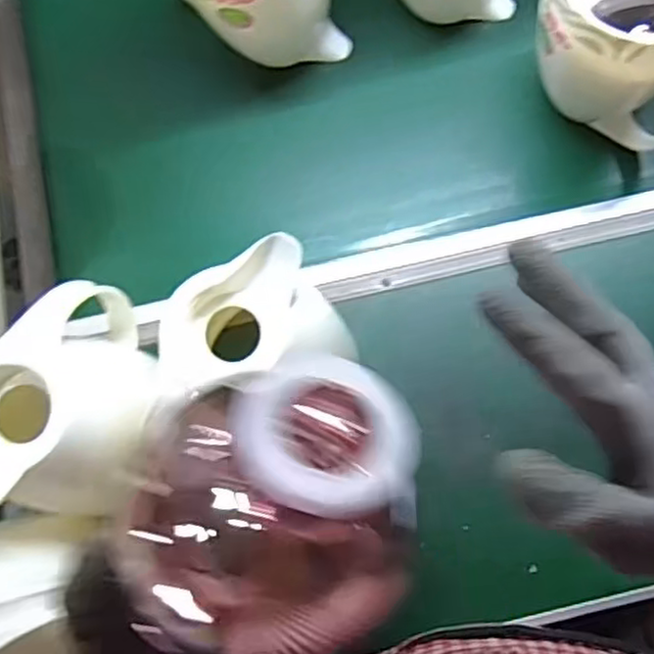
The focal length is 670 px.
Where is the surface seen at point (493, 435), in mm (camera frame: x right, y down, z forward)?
(163, 104, 629)

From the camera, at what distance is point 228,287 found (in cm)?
49.6

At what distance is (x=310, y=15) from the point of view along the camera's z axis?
67.6 centimetres

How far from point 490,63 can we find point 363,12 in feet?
0.50

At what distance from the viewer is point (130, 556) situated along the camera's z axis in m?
0.27

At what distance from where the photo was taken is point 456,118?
726 millimetres

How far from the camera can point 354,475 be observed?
23.3cm

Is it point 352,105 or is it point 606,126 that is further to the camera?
point 352,105

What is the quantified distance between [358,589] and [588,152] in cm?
56.1

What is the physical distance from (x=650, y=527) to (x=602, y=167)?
1.687ft

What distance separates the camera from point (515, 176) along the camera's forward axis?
0.70 metres

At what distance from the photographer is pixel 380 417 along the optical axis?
9.53 inches

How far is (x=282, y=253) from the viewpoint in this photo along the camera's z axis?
48.7 centimetres

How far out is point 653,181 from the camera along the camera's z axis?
0.77 m

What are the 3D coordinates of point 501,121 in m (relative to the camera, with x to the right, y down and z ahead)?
(0.192, -0.222, 0.712)

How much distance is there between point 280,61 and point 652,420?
58.0cm

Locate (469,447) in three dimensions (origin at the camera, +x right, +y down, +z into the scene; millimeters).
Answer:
(139, 116, 633)

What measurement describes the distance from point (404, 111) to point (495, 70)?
0.357 feet

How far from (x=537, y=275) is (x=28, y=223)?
2.515 ft
